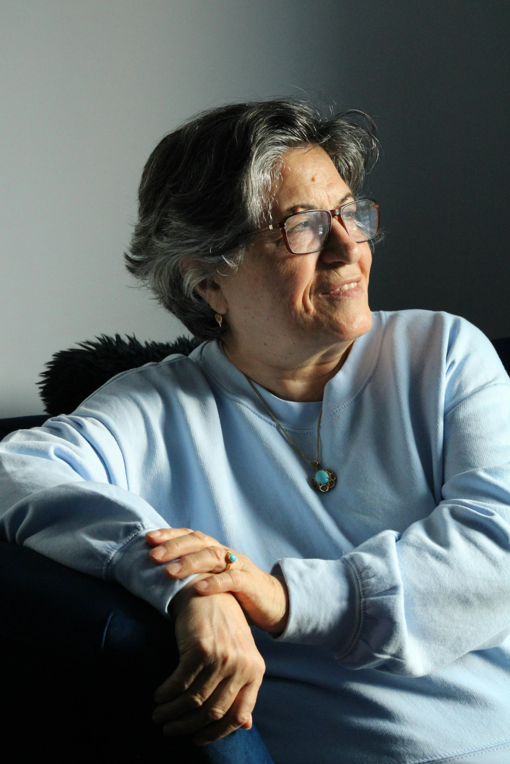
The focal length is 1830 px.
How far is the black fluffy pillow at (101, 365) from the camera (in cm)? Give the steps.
Opposite edges: (46, 411), (196, 338)
Real span: about 18.7 cm
Span in pixels = sqrt((196 - 46)^2 + (411 - 338)^2) = 167 px
Depth = focal length * real span / span in pixels = 1830 * 18.7 / 167 = 204.9 cm
